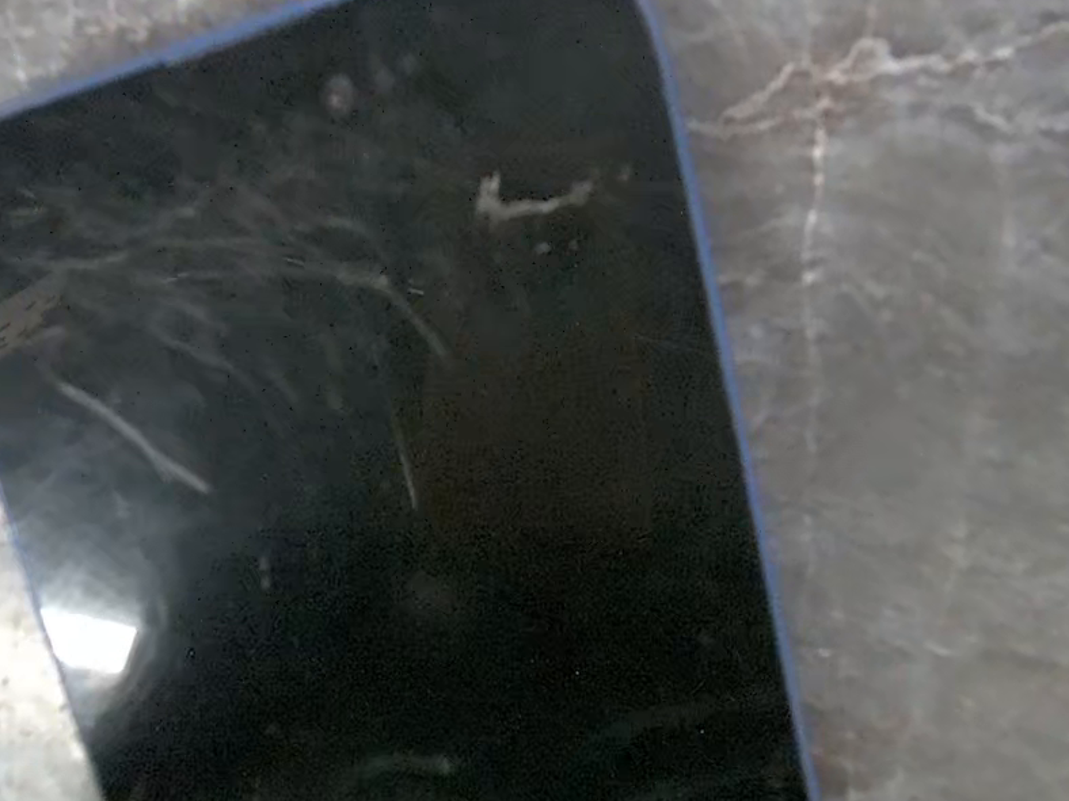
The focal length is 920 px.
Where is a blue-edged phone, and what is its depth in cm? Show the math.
Location: (358, 504)
Edge pixels: (96, 783), (772, 593)
Size in the image = sqrt((772 - 96)^2 + (783 - 593)^2) = 702 px
Real size ≈ 7.2 cm
Distance = focal length * real size / size in the image = 920 * 7.2 / 702 = 9.4 cm
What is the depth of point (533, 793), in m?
0.092
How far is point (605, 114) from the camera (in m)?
0.080
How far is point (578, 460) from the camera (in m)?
0.086
